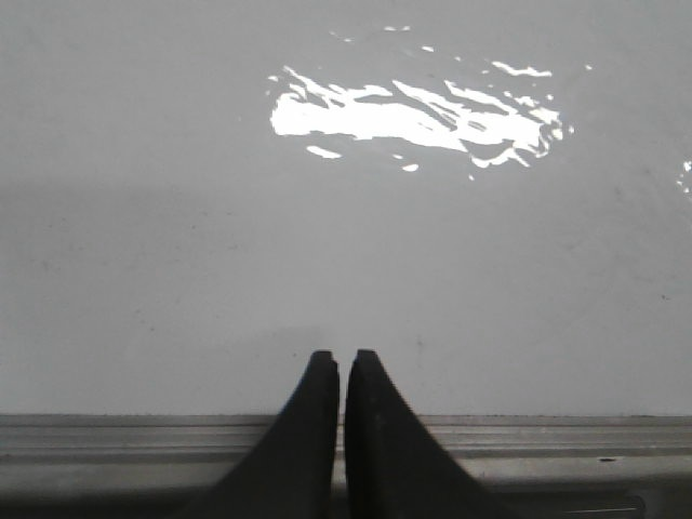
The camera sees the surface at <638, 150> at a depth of 200 mm.
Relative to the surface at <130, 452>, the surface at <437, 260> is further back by 32 mm.
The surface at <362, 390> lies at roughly 93 mm from the camera.
